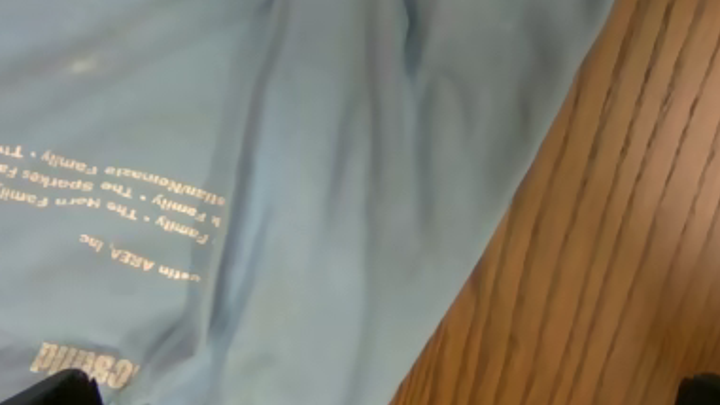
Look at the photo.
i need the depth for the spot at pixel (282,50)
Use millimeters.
216 mm, roughly.
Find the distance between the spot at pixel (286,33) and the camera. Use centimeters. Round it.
21 cm.
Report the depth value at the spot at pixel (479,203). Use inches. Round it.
I'd say 9 in.
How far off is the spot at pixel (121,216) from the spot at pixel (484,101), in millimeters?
About 147 mm, straight-line.
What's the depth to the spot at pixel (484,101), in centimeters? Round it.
Somewhere near 22 cm.
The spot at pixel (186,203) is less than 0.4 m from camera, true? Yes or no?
Yes.
